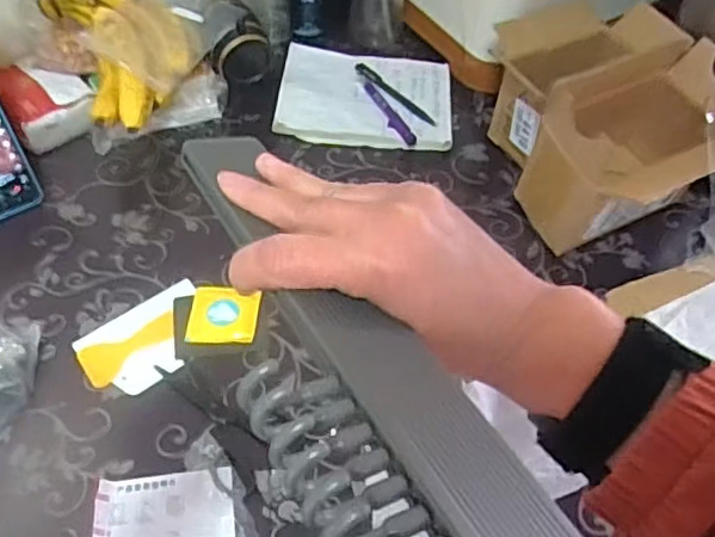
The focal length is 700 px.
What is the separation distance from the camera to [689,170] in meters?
0.625

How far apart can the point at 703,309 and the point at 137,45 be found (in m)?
0.635

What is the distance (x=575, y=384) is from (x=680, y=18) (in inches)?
26.68

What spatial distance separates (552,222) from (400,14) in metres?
0.374

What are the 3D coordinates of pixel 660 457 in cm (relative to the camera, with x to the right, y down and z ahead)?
(10.3, 6.4, 24.0)

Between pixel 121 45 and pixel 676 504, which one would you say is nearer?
pixel 676 504

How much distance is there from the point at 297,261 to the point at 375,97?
620 mm

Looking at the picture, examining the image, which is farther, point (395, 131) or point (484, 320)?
point (395, 131)

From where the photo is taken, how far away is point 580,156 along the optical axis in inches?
25.50

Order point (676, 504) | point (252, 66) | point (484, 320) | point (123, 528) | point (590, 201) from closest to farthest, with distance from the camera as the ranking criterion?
point (676, 504)
point (484, 320)
point (123, 528)
point (590, 201)
point (252, 66)

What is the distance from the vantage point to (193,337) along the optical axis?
65.0cm

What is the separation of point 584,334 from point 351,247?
9.5 centimetres

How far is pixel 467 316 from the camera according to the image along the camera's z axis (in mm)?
271

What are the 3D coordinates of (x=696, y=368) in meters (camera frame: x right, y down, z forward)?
(0.121, 0.035, 0.253)

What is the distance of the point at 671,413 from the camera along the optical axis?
0.244 meters

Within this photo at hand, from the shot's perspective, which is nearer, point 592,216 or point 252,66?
point 592,216

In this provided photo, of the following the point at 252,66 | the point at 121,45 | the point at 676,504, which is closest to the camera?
the point at 676,504

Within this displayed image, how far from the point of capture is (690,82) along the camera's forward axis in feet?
2.297

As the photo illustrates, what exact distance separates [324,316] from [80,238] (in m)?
0.546

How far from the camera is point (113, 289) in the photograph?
2.269ft

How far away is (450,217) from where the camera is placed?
0.277 meters

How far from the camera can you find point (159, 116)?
79.4 cm

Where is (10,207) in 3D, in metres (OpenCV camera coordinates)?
(-0.378, -0.067, 0.745)
